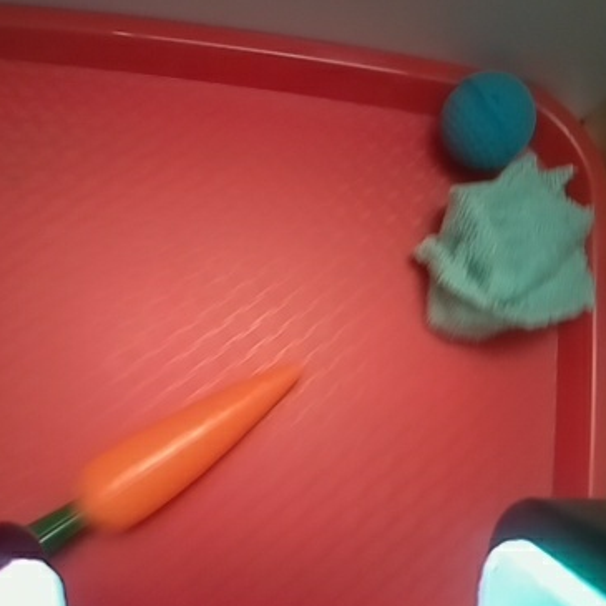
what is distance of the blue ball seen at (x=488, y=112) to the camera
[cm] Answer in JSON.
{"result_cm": 21.6}
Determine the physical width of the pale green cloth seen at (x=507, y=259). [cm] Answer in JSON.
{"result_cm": 7.4}
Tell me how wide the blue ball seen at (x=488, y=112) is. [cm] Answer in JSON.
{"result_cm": 3.8}
